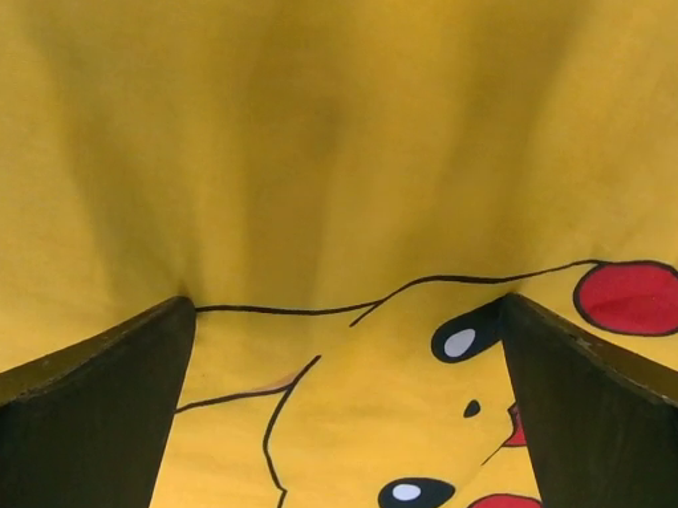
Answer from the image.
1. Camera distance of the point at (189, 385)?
0.162 meters.
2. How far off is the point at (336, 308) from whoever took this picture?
0.145 meters.
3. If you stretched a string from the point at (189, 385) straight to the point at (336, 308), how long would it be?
0.054 meters.
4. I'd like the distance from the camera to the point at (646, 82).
0.111 meters.
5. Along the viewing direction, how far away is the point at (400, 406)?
0.168 meters.
